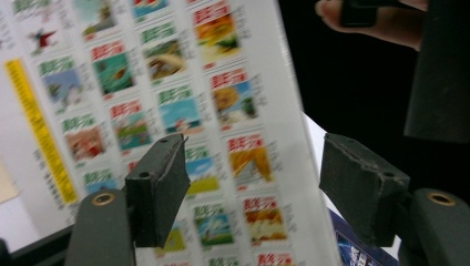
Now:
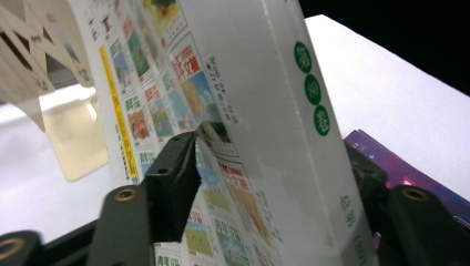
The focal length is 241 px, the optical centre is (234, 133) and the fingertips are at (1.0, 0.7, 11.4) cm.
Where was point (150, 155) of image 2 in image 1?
[103, 173]
